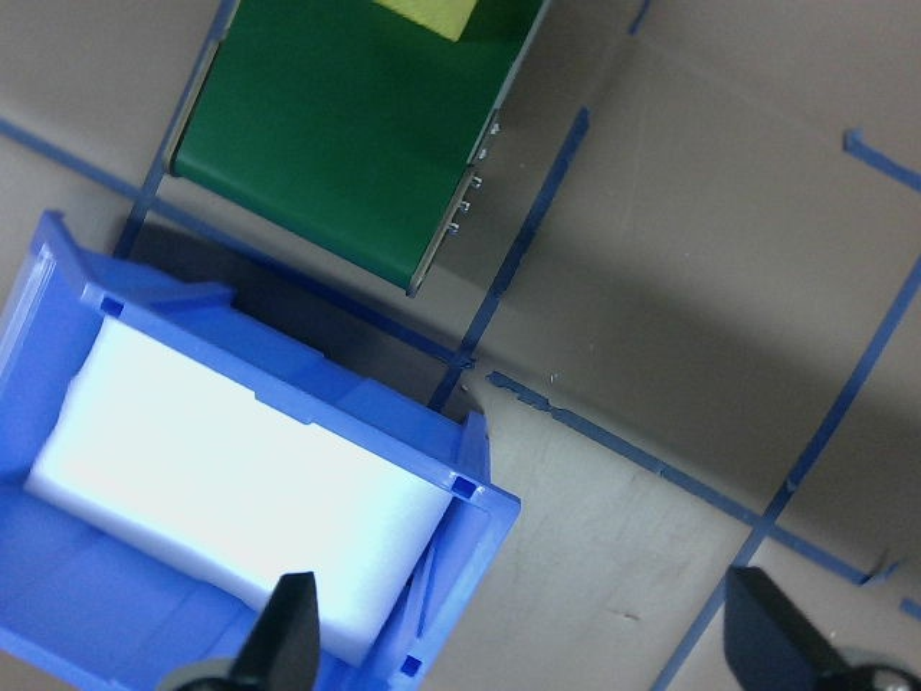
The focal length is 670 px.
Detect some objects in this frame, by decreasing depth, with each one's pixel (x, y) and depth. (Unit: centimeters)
white foam block: [154, 448], 44.2 cm
blue plastic bin: [81, 605], 38.8 cm
green conveyor belt: [353, 127], 36.7 cm

